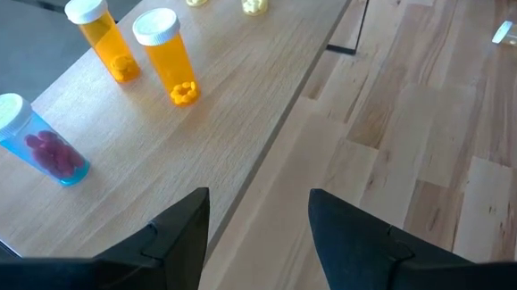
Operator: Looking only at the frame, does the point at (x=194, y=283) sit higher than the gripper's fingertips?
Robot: No.
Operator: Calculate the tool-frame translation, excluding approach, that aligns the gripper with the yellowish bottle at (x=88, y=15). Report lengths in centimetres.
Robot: Left: 10.7 centimetres / up: 7.5 centimetres.
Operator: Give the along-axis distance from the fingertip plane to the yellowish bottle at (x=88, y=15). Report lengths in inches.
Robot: 4.2 inches.
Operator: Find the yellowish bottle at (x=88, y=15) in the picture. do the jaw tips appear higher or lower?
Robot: Lower.
